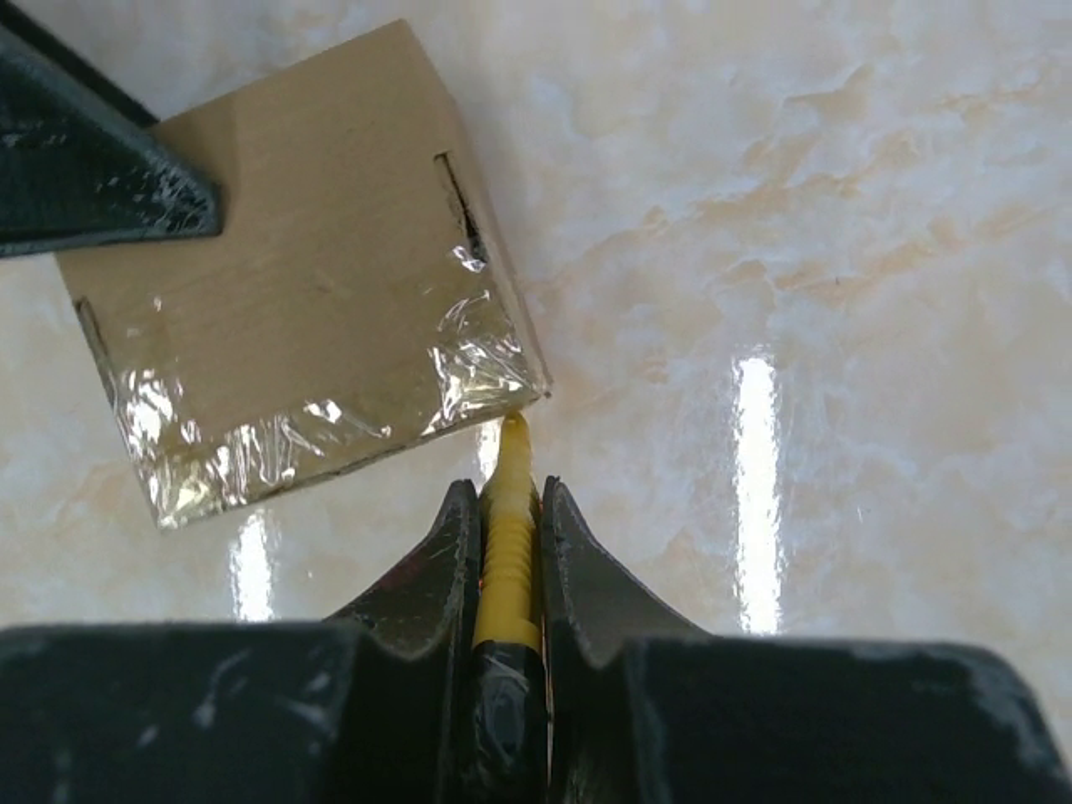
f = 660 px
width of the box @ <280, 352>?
The box @ <280, 352>: about 4.5 inches.

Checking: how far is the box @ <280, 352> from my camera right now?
Roughly 6.7 inches.

